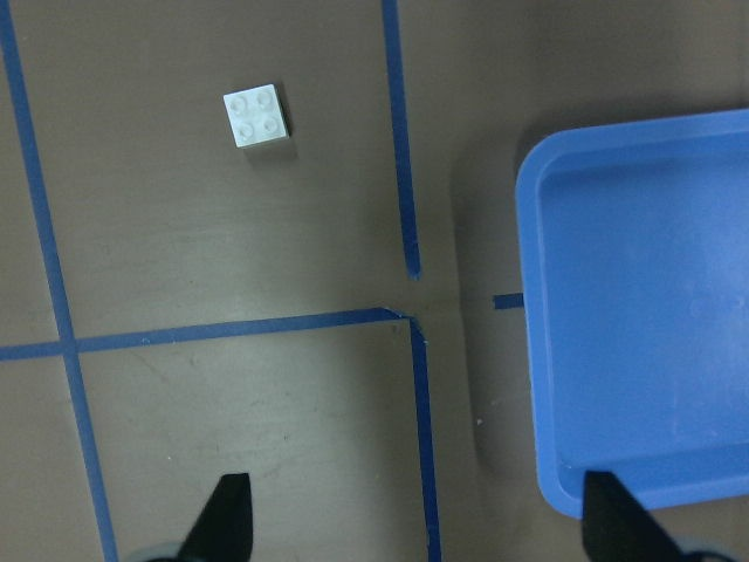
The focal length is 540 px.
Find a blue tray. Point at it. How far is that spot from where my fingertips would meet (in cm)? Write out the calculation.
Where the fingertips would meet: pixel (419, 477), depth ≈ 16.0 cm
Blue tray: pixel (633, 210), depth ≈ 33.2 cm
Ahead = object depth − fingertip depth = 33.2 − 16.0 = 17.2 cm
Right of the fingertips ≈ 14.4 cm
Down from the fingertips ≈ -10.1 cm
Straight-line distance = √(ahead² + right² + down²) = √(17.2² + 14.4² + (-10.1)²) = 24.6 cm
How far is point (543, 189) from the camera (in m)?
0.328
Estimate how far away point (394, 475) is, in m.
0.362
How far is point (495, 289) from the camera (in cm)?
34.2
